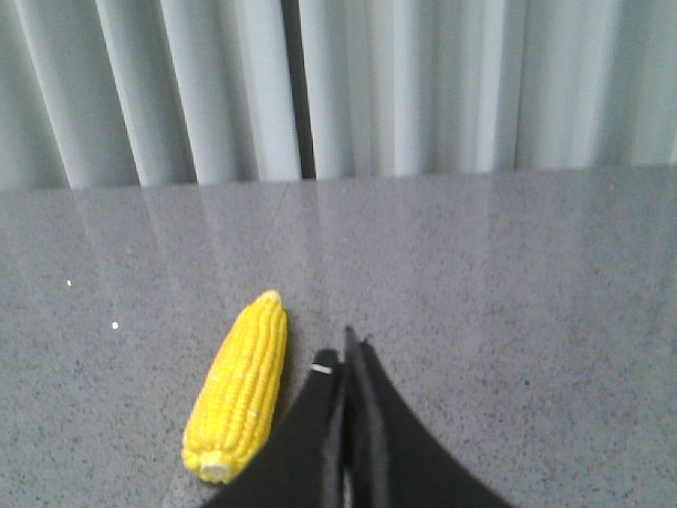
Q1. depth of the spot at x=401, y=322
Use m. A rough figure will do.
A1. 0.48 meters

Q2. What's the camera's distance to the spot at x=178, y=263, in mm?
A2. 593 millimeters

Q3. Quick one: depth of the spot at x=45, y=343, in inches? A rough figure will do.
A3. 19 inches

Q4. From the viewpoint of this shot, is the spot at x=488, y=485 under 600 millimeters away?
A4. yes

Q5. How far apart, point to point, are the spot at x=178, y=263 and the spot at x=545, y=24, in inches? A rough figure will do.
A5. 21 inches

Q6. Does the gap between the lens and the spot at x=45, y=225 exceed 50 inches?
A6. no

